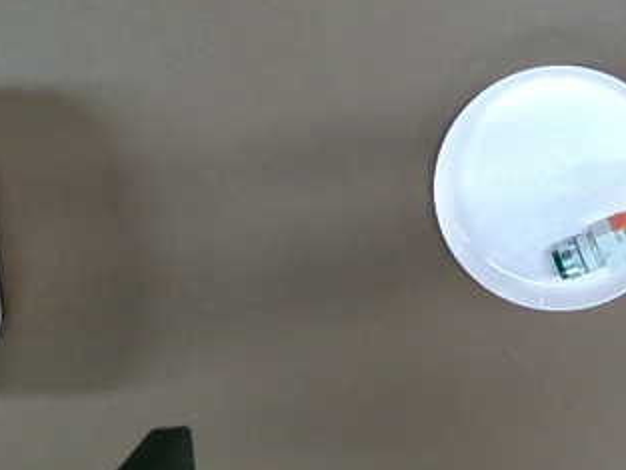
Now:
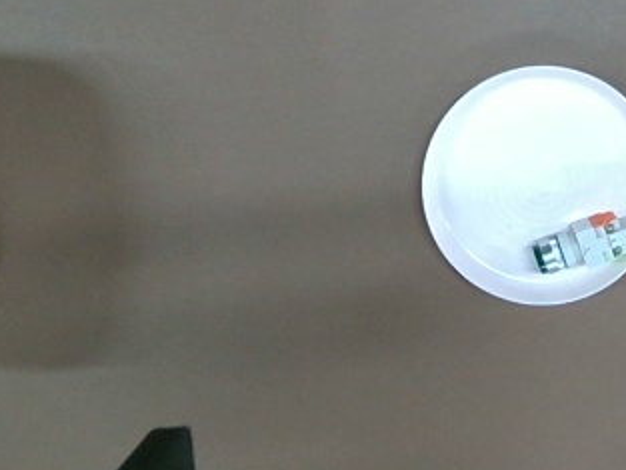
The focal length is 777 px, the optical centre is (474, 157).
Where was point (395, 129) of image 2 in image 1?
[402, 138]
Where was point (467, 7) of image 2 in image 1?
[468, 7]
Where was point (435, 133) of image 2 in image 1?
[444, 140]
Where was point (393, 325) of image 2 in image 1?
[415, 335]
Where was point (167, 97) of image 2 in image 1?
[169, 120]
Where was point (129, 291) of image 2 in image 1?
[150, 314]
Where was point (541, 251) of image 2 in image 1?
[560, 256]
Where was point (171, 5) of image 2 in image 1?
[164, 25]
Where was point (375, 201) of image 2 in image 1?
[387, 212]
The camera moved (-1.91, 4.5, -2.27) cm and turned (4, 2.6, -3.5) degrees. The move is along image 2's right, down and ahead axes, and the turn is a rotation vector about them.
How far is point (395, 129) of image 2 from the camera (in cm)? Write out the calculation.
In image 1: (402, 138)
Lens distortion: small
Without the rotation = (402, 138) rotated by (-4, -2.6, 3.5) degrees = (366, 187)
Disparity in y = 187 - 129 = 58 px
Pixels from centre = 187 - 157 = 30 px
Depth = (focal length · move down - pixels from centre · move ahead) / disparity = (777 · 4.5 - 30 · (-2.27)) / 58 = (3496.5 - (-68.1)) / 58 = 3564.6 / 58 = 61.5 cm
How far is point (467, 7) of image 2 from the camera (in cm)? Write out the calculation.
In image 1: (468, 7)
Lens distortion: small
Without the rotation = (468, 7) rotated by (-4, -2.6, 3.5) degrees = (440, 61)
Disparity in y = 61 - 7 = 54 px
Pixels from centre = 61 - 157 = -96 px
Depth = (focal length · move down - pixels from centre · move ahead) / disparity = (777 · 4.5 - (-96) · (-2.27)) / 54 = (3496.5 - 217.92) / 54 = 3278.58 / 54 = 60.7 cm
